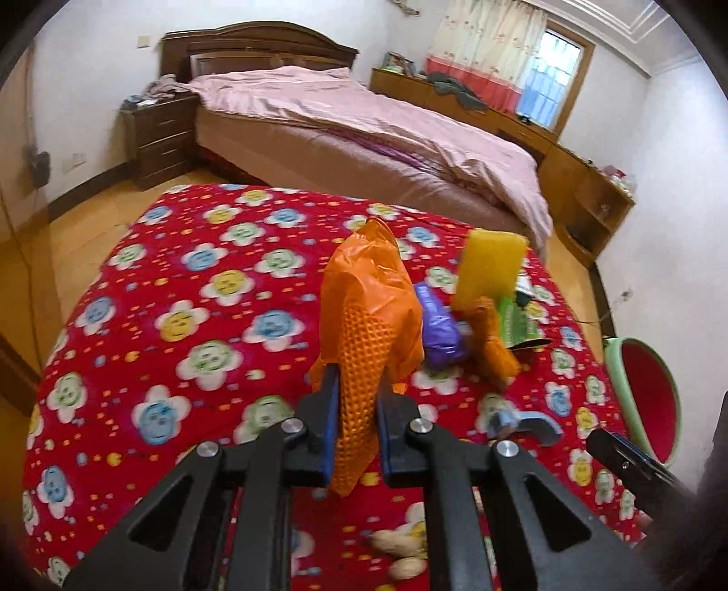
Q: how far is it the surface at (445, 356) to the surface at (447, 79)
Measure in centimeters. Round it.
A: 352 centimeters.
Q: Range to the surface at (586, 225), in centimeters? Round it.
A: 196 centimeters.
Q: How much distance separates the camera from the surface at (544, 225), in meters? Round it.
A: 0.73 meters.
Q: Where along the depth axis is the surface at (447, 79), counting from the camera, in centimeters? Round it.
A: 237 centimeters.
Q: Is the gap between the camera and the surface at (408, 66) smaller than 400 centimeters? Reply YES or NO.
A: YES.
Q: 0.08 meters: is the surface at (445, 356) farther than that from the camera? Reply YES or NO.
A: YES.
